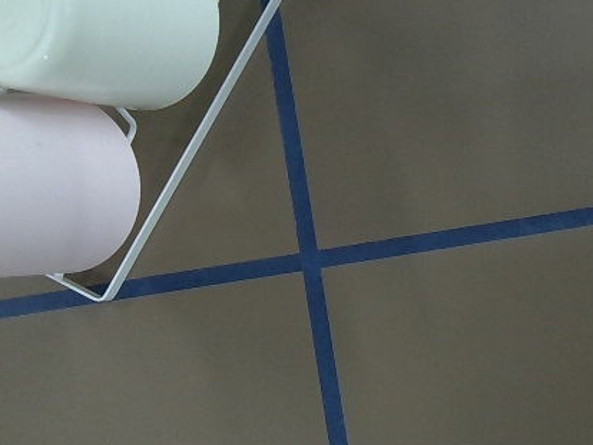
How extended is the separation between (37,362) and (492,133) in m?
0.28

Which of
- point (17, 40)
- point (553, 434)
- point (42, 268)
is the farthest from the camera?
point (553, 434)

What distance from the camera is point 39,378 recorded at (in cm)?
37.3

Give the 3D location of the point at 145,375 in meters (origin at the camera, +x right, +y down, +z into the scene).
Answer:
(-0.083, 0.085, 0.369)

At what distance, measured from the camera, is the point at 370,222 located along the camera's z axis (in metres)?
0.37

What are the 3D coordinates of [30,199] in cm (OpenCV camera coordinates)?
(-8.9, -0.7, 23.0)

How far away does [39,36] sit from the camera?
8.76 inches

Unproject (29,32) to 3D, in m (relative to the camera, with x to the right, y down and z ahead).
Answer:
(-0.085, -0.061, 0.223)

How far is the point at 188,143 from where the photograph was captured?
1.243 feet

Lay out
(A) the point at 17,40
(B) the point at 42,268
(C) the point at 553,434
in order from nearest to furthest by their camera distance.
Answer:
(A) the point at 17,40 < (B) the point at 42,268 < (C) the point at 553,434

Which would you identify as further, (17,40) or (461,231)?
(461,231)

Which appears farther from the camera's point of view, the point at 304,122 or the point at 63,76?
the point at 304,122

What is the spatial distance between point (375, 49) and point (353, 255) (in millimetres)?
116

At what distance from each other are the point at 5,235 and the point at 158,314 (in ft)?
0.51

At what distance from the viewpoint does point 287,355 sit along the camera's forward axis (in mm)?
364

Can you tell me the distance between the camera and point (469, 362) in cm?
35.5

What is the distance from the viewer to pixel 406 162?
369 mm

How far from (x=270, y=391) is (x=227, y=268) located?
0.236 feet

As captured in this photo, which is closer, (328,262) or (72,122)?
(72,122)

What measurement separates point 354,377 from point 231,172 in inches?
5.20

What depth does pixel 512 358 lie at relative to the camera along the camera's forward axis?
0.35 metres

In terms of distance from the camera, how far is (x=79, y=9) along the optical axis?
224mm

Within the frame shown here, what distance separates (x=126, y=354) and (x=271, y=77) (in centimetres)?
17.3
